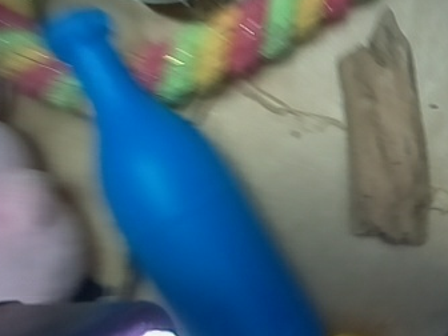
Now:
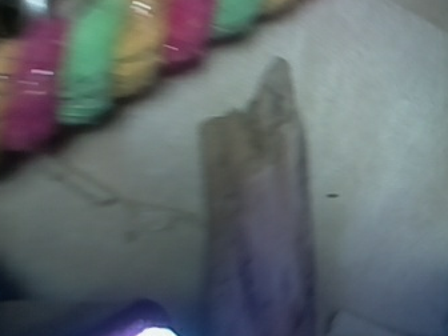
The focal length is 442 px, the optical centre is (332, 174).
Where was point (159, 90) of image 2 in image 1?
[316, 35]
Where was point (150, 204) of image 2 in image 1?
[310, 113]
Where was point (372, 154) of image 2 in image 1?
out of view
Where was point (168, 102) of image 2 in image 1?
[323, 45]
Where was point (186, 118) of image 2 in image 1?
[334, 55]
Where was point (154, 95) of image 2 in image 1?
[314, 41]
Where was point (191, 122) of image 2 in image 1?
[337, 58]
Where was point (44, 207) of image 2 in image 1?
[245, 115]
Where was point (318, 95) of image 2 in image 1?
[423, 36]
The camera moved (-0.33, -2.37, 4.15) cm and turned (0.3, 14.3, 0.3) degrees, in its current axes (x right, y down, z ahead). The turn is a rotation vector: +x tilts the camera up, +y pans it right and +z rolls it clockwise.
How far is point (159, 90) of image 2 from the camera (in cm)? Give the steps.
Same point in image 1: (316, 35)
Lens distortion: small
Corrected for the turn = (316, 35) rotated by (-0.3, -14.3, -0.3) degrees = (201, 32)
Shift in y = 32 - 90 = -58 px
Pixels from centre = 32 - 174 = -142 px
Depth = (focal length × move down - pixels from centre × move ahead) / shift = (442 × (-2.37) - (-142) × 4.15) / (-58) = (-1047.54 - (-589.3)) / (-58) = -458.24 / (-58) = 7.9 cm
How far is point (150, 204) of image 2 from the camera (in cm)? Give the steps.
Same point in image 1: (310, 113)
Lens distortion: small
Corrected for the turn = (310, 113) rotated by (-0.3, -14.3, -0.3) degrees = (195, 113)
Shift in y = 113 - 204 = -91 px
Pixels from centre = 113 - 174 = -61 px
Depth = (focal length × move down - pixels from centre × move ahead) / shift = (442 × (-2.37) - (-61) × 4.15) / (-91) = (-1047.54 - (-253.15)) / (-91) = -794.39 / (-91) = 8.7 cm
